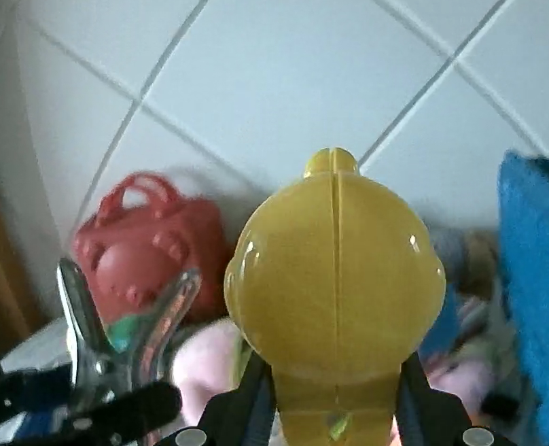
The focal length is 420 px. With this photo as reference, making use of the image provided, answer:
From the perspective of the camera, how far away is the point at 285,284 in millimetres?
93

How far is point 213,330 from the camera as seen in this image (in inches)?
22.54

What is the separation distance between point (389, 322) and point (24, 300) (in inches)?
41.88

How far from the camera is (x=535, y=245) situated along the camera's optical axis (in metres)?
0.383

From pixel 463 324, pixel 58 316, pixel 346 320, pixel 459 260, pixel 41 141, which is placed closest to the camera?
pixel 346 320

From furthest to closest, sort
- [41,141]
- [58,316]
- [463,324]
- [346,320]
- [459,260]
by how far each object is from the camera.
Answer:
[58,316]
[41,141]
[459,260]
[463,324]
[346,320]

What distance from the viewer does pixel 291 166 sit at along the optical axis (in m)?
0.785

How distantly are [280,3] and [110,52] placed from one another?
1.125 feet

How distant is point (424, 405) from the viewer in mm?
84

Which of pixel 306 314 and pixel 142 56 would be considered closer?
pixel 306 314

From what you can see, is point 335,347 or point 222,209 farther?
point 222,209

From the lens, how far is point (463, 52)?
26.02 inches

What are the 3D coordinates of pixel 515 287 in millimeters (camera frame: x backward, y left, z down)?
(-470, -308, 81)

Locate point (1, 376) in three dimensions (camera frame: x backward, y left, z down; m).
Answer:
(-0.152, 0.128, 0.066)

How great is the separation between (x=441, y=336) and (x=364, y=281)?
1.349ft

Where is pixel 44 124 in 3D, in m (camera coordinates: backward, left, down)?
(-0.807, 0.512, -0.220)

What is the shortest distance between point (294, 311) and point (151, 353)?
99mm

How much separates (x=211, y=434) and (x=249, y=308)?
0.030 metres

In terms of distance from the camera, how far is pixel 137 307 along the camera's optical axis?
73.4 cm

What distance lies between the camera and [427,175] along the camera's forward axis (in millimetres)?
754

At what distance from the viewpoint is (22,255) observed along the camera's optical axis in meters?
0.930

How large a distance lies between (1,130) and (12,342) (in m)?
0.523

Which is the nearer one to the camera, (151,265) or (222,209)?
(151,265)
